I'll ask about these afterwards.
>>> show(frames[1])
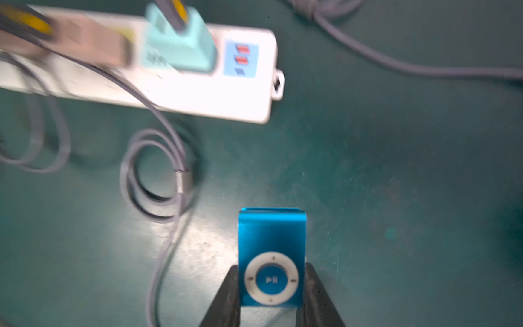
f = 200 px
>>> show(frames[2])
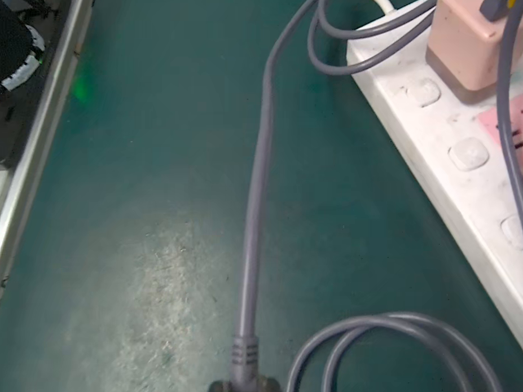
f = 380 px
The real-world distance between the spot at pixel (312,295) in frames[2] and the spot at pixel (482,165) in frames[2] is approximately 0.108 m.
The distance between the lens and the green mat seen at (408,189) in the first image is 0.213 m.
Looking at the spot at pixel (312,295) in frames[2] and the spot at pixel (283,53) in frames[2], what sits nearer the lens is the spot at pixel (312,295) in frames[2].
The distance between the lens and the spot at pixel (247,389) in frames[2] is 0.093 m.
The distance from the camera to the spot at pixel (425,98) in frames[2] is 0.221 m.
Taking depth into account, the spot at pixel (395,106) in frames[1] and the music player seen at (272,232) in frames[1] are 0.212 m apart.
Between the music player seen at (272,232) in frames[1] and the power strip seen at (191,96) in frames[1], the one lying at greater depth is the power strip.
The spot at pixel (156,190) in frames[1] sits 0.241 m from the camera.
